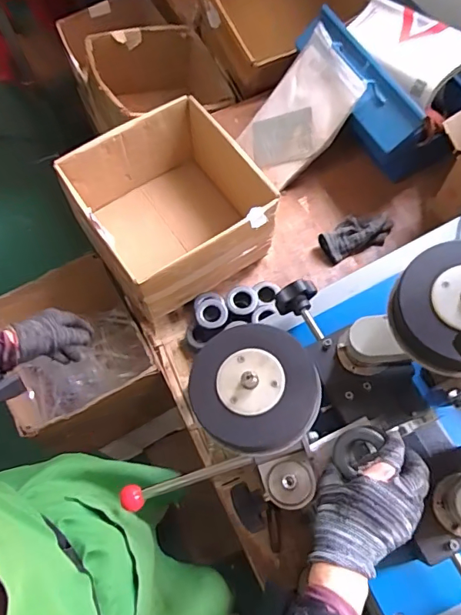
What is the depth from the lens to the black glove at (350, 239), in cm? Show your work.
Opposite edges: (321, 250), (391, 220)
True size parallel to the image plane ≈ 16.3 cm
Apparent size = √((391 − 321)² + (250 − 220)²) = 76 px
Focal length ≈ 460 px
Distance = focal length × true size / apparent size = 460 × 16.3 / 76 = 98.7 cm
